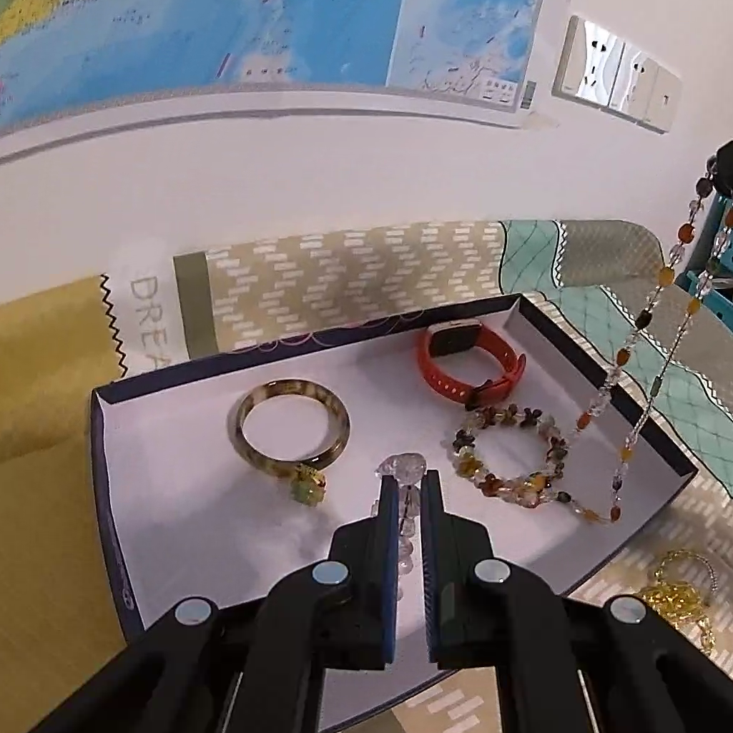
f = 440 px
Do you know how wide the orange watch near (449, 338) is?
7 cm
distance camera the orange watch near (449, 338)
29 cm
